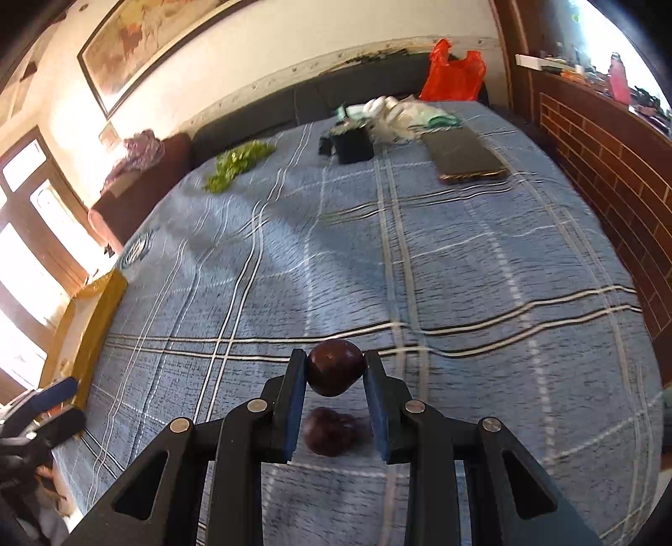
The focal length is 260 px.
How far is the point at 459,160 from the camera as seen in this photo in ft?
0.787

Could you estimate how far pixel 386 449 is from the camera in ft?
0.218

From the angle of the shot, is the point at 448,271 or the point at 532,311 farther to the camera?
the point at 448,271

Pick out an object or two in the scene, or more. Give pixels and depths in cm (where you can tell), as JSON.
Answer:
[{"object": "dark purple plum", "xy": [336, 372], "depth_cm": 10.9}, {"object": "brick wall", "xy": [609, 177]}, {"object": "black cup", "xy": [353, 143], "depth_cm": 31.2}, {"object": "phone", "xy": [464, 158], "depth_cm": 24.0}, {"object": "red bag", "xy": [452, 74]}, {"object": "blue plaid cloth", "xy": [378, 261], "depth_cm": 20.3}]

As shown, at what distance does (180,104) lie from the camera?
1.313 meters

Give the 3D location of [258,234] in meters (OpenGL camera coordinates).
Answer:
(-0.083, 0.063, -0.279)

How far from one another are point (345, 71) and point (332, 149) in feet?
3.835

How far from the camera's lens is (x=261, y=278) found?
0.791ft

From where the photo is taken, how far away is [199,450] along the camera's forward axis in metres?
0.062

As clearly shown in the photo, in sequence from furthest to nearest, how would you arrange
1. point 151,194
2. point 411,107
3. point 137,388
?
1. point 151,194
2. point 411,107
3. point 137,388

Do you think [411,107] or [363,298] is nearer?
[363,298]

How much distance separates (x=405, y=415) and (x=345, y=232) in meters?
0.194

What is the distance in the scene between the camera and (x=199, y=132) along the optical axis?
4.487 ft

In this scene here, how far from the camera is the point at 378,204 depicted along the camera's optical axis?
0.250m

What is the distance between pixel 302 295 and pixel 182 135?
2.051m

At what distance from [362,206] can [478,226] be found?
0.123 metres

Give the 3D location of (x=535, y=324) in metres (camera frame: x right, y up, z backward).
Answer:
(0.117, -0.020, -0.113)

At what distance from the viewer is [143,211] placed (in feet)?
3.961
